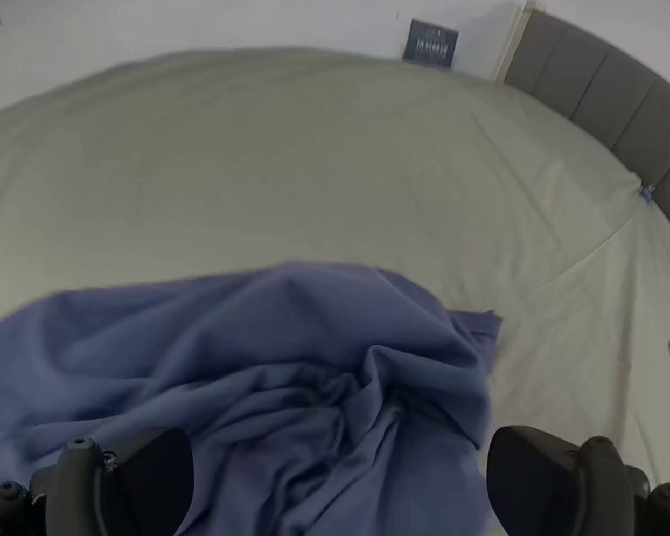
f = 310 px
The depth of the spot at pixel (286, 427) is 141 mm.
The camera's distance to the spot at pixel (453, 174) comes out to 367 mm.
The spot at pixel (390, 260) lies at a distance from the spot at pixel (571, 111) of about 833 mm.
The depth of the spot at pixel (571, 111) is 616 mm.
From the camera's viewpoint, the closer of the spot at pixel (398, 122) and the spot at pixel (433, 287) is the spot at pixel (433, 287).
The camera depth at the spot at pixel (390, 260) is 259 mm.
